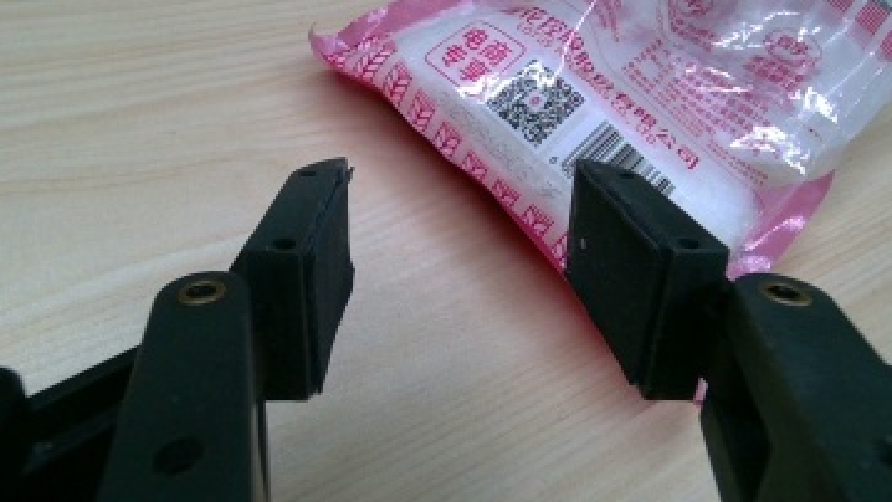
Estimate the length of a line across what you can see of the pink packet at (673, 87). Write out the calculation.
Physical span ≈ 18.9 cm
Edge pixels: (349, 74), (888, 97)
Span in pixels = √((888 − 349)² + (97 − 74)²) = 539 px
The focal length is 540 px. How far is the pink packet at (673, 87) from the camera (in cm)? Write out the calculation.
Depth = focal length × physical span ÷ span in pixels = 540 × 18.9 ÷ 539 = 18.9 cm
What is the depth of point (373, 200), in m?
0.172
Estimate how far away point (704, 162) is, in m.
0.167
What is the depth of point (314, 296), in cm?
8.0
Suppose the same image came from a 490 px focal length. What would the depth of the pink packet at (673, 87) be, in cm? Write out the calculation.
Depth = focal length × physical span ÷ span in pixels = 490 × 18.9 ÷ 539 = 17.2 cm
